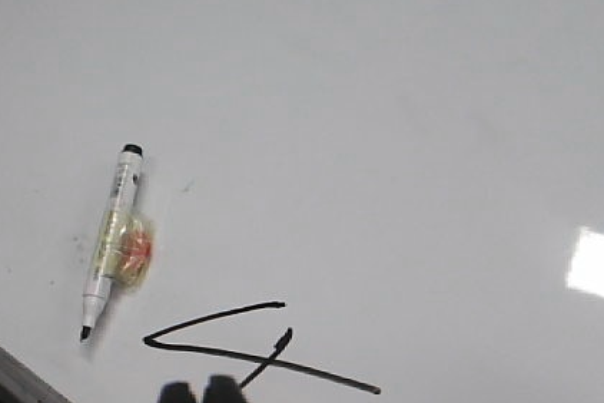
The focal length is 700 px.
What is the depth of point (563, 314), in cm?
32.7
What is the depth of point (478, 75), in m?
0.40
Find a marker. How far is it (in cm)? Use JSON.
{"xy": [105, 260], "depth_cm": 42.7}
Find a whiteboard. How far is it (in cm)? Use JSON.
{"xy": [388, 114], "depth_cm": 41.3}
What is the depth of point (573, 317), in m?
0.33
